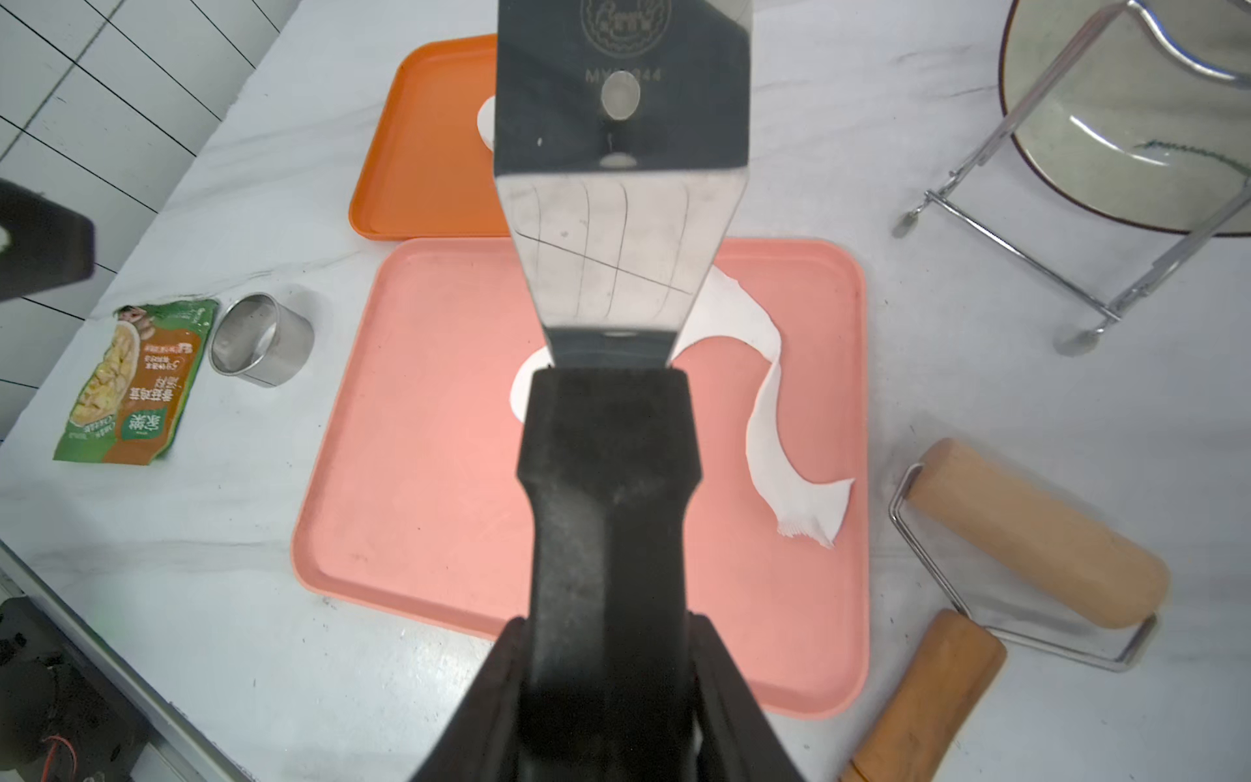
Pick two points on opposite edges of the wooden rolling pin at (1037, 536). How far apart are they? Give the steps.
Physical size: about 3.8 cm
Opposite edges: (1017, 572), (1059, 500)
Size in pixels = sqrt((1059 - 1017)^2 + (572 - 500)^2) = 83 px
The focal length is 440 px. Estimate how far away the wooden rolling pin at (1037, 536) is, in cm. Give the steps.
Depth = focal length * physical size / size in pixels = 440 * 3.8 / 83 = 20.1 cm
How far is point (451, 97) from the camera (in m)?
0.448
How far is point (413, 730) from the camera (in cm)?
27.5
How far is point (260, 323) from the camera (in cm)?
38.7
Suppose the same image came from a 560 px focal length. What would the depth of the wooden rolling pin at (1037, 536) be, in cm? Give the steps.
Depth = focal length * physical size / size in pixels = 560 * 3.8 / 83 = 25.6 cm
